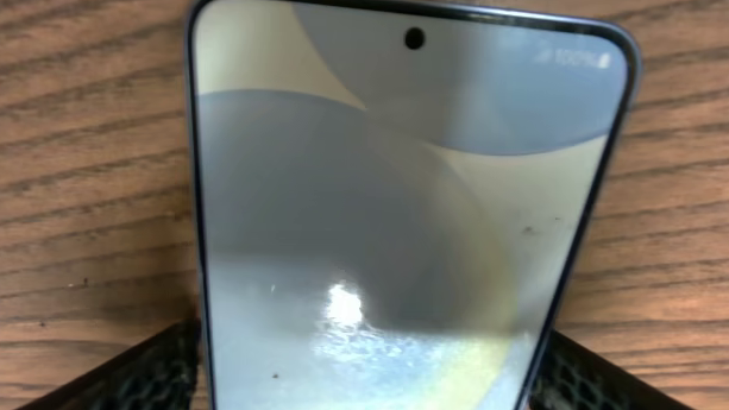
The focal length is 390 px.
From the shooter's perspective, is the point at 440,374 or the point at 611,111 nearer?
the point at 611,111

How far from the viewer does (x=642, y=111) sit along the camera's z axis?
74 mm

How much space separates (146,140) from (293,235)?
0.114 feet

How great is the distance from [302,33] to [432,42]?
0.022 m

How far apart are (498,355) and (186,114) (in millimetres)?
87

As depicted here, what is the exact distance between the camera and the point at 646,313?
0.091 meters

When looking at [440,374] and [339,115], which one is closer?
[339,115]

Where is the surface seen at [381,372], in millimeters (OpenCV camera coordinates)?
(4, 40, 92)

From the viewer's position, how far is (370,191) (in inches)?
3.00

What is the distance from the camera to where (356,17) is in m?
0.066

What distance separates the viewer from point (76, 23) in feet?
0.229

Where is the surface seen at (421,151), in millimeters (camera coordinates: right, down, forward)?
(11, -10, 73)

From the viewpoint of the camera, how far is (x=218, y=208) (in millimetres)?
78

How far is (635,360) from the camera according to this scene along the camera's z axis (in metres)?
0.097

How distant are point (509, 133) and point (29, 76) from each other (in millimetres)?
91

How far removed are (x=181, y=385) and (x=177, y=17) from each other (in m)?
0.078

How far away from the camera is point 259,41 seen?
0.221 feet

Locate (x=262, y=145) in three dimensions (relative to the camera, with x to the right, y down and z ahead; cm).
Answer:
(-1.9, -1.1, 7.3)

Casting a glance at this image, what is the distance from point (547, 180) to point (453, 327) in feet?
0.125

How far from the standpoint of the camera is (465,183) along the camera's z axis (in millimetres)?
75
